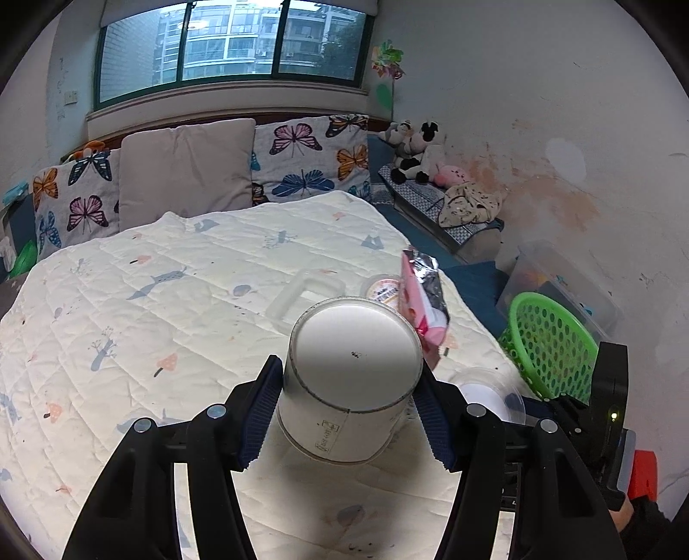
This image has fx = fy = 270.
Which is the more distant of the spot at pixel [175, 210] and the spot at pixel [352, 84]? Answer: the spot at pixel [352, 84]
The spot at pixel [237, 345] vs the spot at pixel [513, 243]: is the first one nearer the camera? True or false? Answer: true
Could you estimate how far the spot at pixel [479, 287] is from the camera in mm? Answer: 898mm
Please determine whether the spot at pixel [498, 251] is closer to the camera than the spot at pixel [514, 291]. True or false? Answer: false
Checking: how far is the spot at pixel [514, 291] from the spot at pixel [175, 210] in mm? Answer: 1227mm
